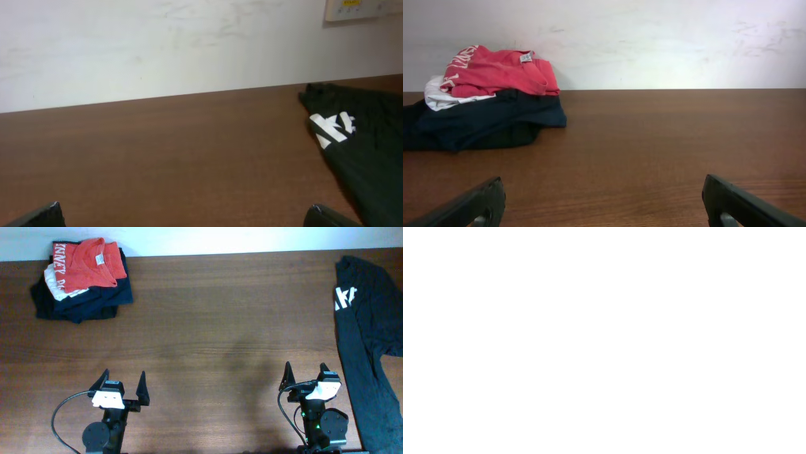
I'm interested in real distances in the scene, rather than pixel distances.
measured distance the spot at pixel column 24, row 17 to the spot at pixel column 78, row 222 - 0.452 metres
the spot at pixel column 24, row 17 depth - 0.513 metres
sensor-to-spot at pixel column 38, row 198 distance - 0.338 metres
camera-to-spot at pixel column 25, row 7 distance - 0.505 metres
